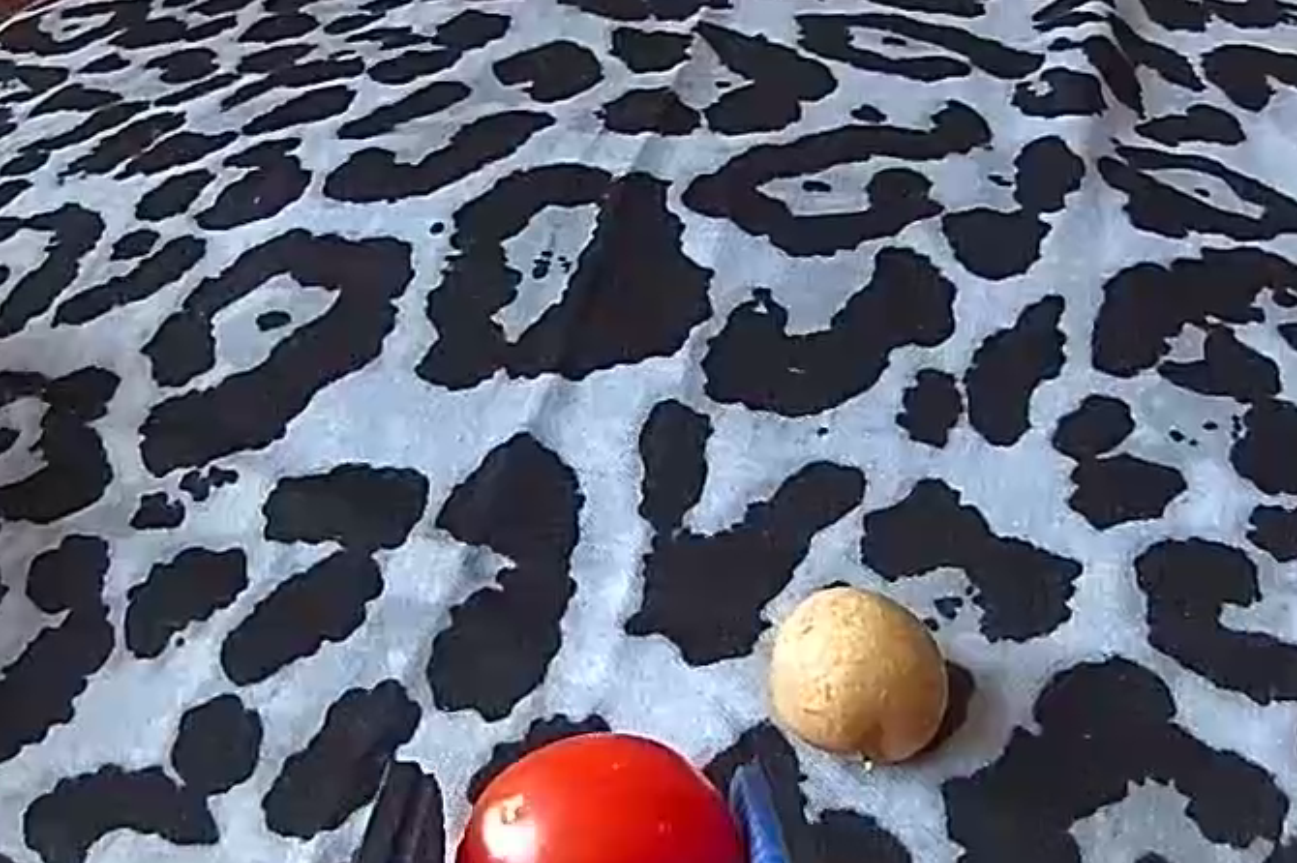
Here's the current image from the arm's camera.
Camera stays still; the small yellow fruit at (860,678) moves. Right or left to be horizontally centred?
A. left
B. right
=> A
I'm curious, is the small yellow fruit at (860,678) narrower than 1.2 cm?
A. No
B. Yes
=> A
